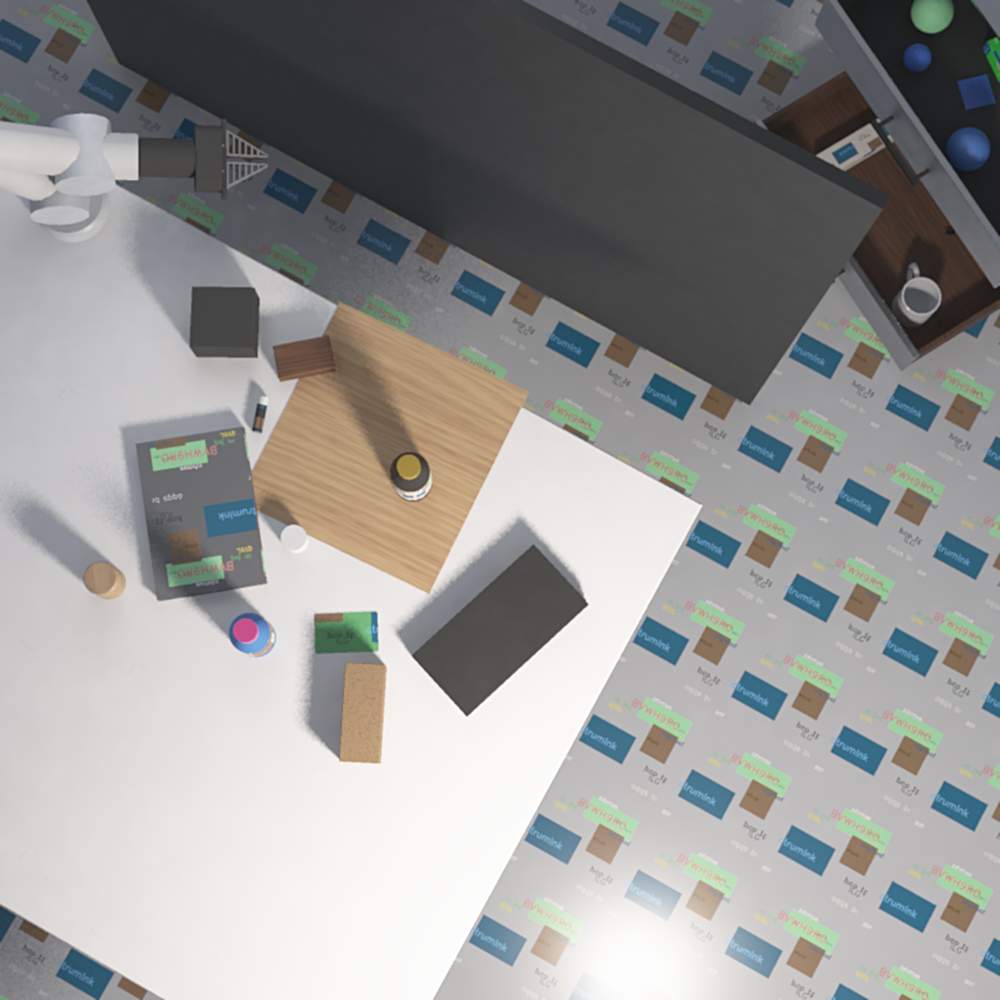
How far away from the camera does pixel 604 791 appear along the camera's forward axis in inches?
127.54

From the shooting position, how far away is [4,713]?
2.471 meters

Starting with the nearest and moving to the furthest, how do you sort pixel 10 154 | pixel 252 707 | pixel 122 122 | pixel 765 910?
pixel 10 154 < pixel 252 707 < pixel 765 910 < pixel 122 122

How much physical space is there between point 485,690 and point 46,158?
2.916 feet

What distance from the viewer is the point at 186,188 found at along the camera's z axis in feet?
11.167

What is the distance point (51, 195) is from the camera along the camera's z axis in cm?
244.2

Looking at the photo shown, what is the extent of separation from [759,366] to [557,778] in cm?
79.9

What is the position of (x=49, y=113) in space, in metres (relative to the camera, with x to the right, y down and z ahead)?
(-0.832, -0.714, 3.425)

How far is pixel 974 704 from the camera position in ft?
10.716

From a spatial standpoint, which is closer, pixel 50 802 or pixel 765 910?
pixel 50 802

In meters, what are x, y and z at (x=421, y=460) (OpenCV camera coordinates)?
(-0.102, -0.052, 2.420)

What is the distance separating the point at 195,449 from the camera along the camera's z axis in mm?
2511

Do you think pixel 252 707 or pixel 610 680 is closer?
pixel 252 707

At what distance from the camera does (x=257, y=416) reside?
2520 millimetres

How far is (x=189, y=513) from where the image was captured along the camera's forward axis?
8.195ft

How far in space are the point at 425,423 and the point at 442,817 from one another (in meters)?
0.531

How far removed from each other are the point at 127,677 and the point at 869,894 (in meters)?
1.428
